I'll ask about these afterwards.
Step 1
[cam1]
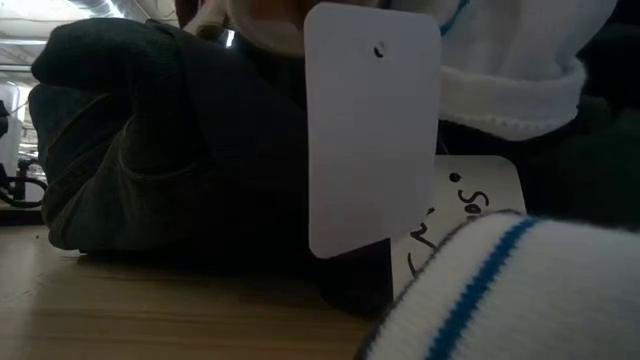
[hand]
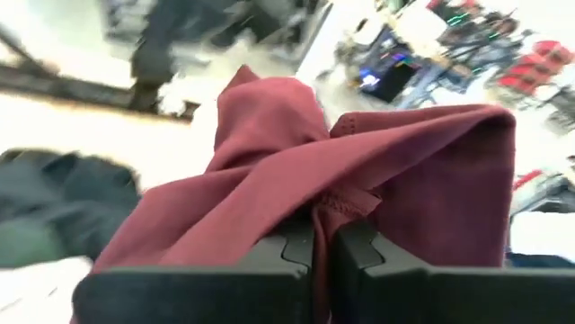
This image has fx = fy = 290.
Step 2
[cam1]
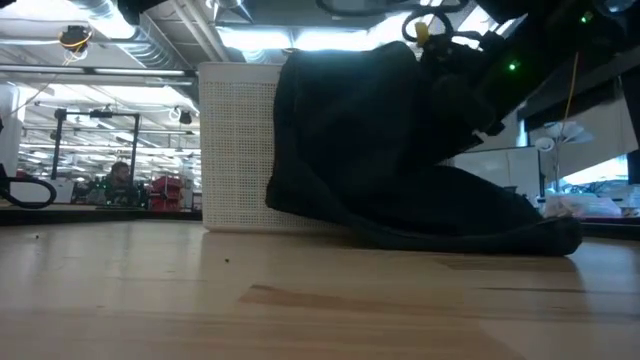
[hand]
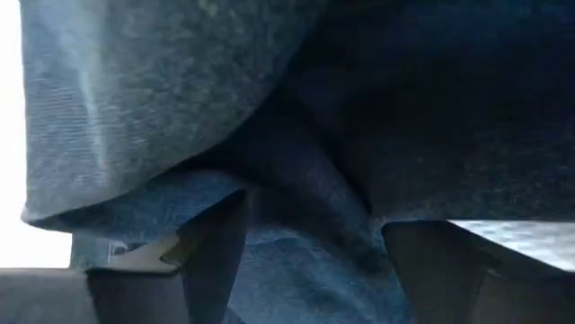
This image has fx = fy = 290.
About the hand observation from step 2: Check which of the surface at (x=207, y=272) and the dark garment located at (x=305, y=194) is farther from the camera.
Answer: dark garment located at (x=305, y=194)
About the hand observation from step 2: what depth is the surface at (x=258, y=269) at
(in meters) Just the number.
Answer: 0.122
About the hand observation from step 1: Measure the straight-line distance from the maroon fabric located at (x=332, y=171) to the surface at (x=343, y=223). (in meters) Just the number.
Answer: 0.015
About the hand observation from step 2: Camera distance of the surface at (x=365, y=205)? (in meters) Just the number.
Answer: 0.110
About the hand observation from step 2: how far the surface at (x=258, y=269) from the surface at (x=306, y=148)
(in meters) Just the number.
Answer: 0.055
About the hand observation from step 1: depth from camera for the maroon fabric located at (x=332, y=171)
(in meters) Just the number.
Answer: 0.084
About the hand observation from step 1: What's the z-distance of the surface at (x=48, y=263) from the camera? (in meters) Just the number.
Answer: 0.275
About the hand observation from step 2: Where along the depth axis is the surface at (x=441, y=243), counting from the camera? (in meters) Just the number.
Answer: 0.071
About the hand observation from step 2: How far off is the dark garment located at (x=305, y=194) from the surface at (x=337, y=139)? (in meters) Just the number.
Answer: 0.025
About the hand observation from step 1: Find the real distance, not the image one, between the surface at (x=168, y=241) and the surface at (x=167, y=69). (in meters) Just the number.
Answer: 0.599
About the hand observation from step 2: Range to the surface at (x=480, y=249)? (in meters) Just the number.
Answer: 0.064
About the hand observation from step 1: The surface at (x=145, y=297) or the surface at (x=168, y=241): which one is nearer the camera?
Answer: surface at (x=145, y=297)
